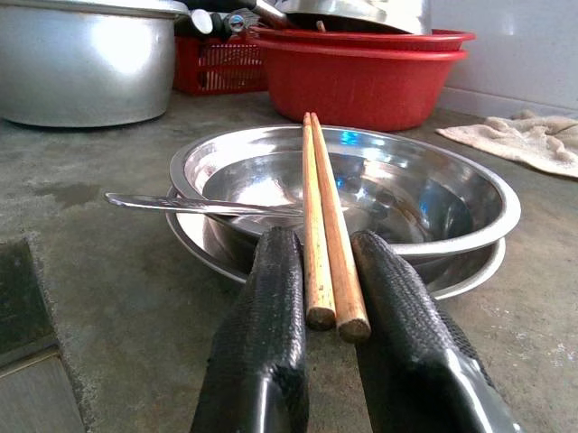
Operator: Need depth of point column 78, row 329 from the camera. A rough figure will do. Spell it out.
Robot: six inches
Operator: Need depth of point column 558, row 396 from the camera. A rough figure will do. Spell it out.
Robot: five inches
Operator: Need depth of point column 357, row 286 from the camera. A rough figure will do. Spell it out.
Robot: three inches
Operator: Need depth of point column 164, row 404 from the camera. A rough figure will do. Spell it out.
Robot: five inches
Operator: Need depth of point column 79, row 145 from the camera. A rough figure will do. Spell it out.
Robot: thirteen inches
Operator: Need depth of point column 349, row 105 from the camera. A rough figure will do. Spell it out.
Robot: sixteen inches
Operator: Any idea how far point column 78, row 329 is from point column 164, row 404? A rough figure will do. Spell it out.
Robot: two inches
